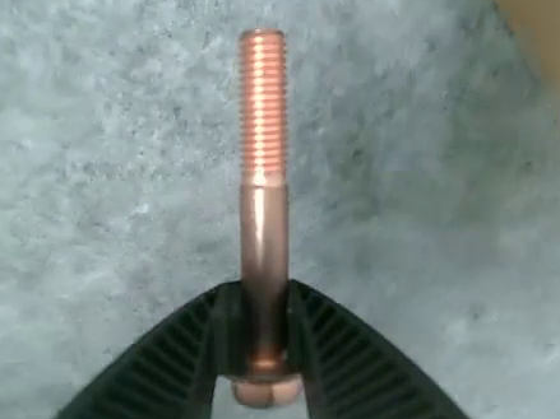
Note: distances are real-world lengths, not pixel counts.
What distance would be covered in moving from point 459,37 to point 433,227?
0.208ft

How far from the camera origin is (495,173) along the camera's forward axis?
200 mm

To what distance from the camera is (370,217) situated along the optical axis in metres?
0.20

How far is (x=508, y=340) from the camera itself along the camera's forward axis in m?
0.21

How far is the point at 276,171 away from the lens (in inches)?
4.81

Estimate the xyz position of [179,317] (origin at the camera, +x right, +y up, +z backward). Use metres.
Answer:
(-0.020, -0.021, -0.114)

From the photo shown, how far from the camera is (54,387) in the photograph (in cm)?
19.1

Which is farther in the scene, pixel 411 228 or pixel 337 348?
pixel 411 228

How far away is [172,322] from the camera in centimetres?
11.2

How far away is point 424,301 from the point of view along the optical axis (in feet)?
0.65

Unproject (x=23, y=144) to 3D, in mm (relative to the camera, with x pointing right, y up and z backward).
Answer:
(-70, 18, -158)

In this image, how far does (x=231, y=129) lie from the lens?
16.7cm

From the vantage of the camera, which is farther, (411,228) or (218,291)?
(411,228)

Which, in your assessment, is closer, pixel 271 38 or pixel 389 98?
pixel 271 38

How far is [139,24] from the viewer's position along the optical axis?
0.17m

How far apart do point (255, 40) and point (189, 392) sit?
0.225 ft

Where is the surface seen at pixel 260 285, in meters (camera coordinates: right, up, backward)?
(-0.004, -0.016, -0.122)

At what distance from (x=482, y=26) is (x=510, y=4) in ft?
0.04

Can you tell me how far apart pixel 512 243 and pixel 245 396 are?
0.11 m

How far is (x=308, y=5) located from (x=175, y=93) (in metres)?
0.05
